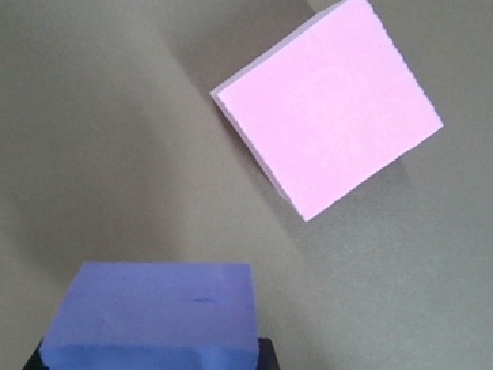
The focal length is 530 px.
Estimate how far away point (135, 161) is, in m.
0.26
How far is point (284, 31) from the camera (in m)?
0.25
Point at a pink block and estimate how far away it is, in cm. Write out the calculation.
Pixel: (330, 104)
Edge pixels: (256, 157), (400, 56)
Apparent span = sqrt((400 - 256)^2 + (157 - 56)^2) = 176 px
Physical span ≈ 6.4 cm
Depth = focal length * physical span / apparent span = 530 * 6.4 / 176 = 19.3 cm
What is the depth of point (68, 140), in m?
0.26
